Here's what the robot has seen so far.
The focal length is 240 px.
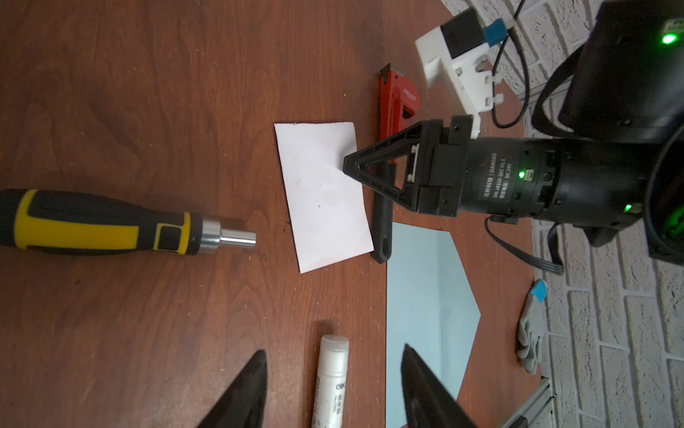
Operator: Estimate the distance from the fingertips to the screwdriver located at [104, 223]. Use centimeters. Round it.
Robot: The gap is 13 cm.
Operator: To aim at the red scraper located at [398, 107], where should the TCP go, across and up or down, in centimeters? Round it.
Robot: Approximately 8 cm to the right and 7 cm up.
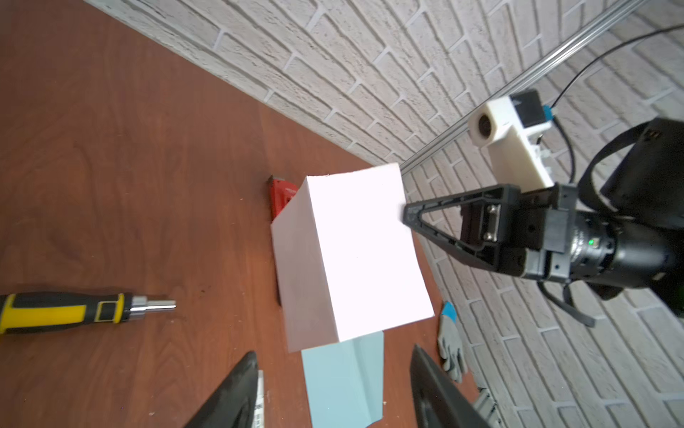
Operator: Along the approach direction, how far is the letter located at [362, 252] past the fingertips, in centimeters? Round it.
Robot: The letter located at [362, 252]: 10 cm.
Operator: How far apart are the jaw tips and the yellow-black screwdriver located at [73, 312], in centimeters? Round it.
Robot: Around 23 cm to the yellow-black screwdriver located at [73, 312].
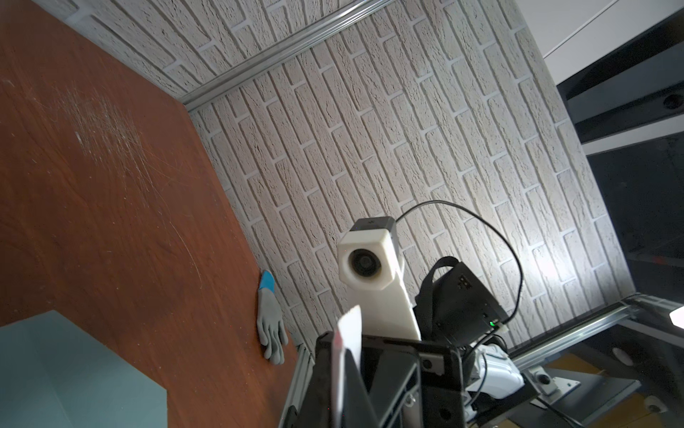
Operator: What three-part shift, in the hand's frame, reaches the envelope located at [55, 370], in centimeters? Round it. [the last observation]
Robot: The envelope located at [55, 370] is 23 cm to the left, 10 cm down and 7 cm forward.
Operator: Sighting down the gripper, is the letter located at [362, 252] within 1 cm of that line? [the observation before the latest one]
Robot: No
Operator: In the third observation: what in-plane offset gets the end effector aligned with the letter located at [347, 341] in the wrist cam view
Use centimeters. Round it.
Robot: I'd say 1 cm to the right and 1 cm up.
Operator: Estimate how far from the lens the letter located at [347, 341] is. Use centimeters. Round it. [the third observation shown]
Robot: The letter located at [347, 341] sits about 9 cm away.
